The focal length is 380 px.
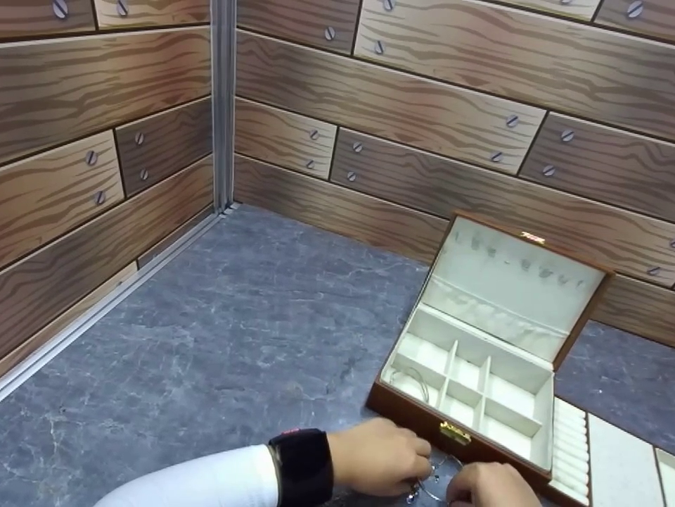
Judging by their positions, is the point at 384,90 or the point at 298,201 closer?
the point at 384,90

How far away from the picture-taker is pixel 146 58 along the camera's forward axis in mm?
588

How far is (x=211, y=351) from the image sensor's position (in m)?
0.570

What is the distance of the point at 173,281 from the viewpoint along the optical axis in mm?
671

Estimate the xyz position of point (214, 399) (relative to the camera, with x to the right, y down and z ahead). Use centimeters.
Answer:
(-16.3, 19.2, 51.3)

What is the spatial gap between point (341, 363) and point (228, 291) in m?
0.236

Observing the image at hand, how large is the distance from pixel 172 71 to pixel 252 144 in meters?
0.223

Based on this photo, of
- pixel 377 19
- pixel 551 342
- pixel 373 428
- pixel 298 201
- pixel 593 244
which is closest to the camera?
pixel 373 428

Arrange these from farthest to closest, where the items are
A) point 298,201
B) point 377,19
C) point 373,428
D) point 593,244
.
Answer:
point 298,201
point 593,244
point 377,19
point 373,428

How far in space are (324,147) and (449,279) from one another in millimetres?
377

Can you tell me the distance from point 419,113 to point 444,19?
151 millimetres

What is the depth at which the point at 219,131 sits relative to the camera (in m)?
0.818

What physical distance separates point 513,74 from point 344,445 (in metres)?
0.608

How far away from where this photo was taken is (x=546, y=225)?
732 mm

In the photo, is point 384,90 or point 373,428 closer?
point 373,428

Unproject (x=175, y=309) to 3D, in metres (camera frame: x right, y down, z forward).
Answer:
(-0.261, 0.089, 0.623)

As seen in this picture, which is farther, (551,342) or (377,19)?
(377,19)

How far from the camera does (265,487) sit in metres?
0.347

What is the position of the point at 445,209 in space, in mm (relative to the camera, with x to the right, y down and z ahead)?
(222, -90, 776)

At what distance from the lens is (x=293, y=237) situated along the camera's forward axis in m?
0.824

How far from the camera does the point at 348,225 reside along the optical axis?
863 millimetres

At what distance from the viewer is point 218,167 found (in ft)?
2.838

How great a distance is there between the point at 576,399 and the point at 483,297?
0.225m
